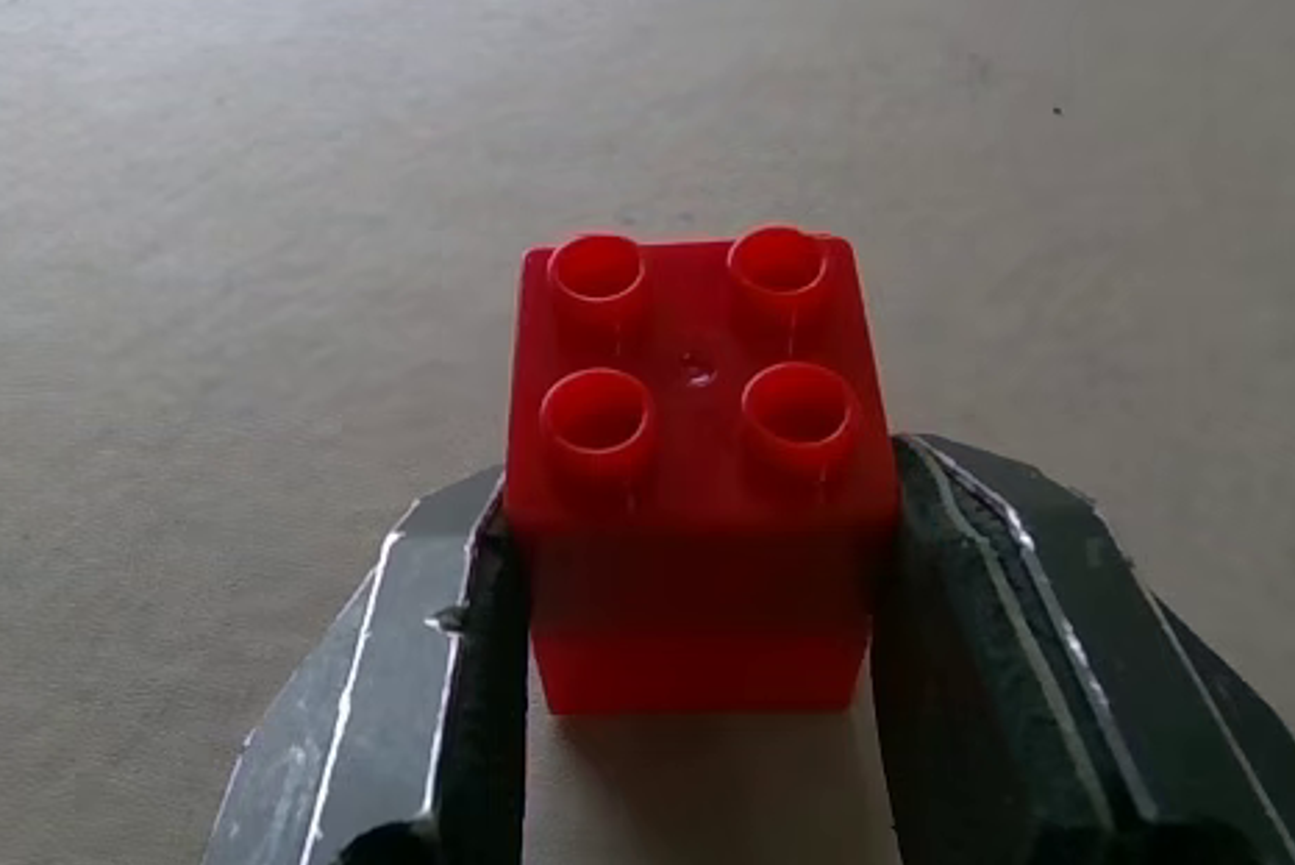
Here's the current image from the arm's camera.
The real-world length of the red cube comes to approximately 4.2 cm.
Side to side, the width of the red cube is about 2.9 cm.
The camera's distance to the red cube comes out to 8.5 cm.
